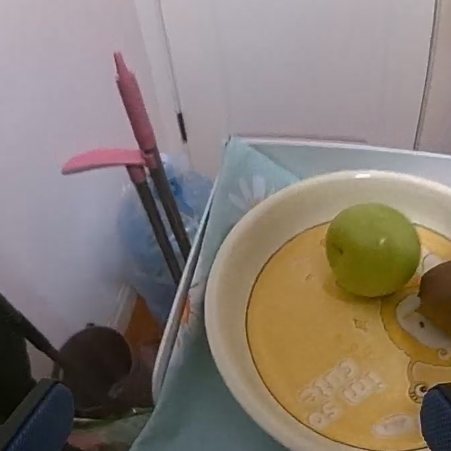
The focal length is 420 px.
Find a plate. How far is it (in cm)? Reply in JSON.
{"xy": [332, 371], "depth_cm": 21.3}
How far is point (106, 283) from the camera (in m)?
1.02
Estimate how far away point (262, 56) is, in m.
1.06
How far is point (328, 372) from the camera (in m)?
0.21
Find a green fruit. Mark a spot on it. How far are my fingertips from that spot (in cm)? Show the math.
Where the fingertips would meet: pixel (248, 373), depth ≈ 13.1 cm
Green fruit: pixel (373, 247), depth ≈ 20.6 cm
Ahead = object depth − fingertip depth = 20.6 − 13.1 = 7.5 cm
Right of the fingertips ≈ 6.4 cm
Down from the fingertips ≈ -4.4 cm
Straight-line distance = √(ahead² + right² + down²) = √(7.5² + 6.4² + (-4.4)²) = 10.8 cm
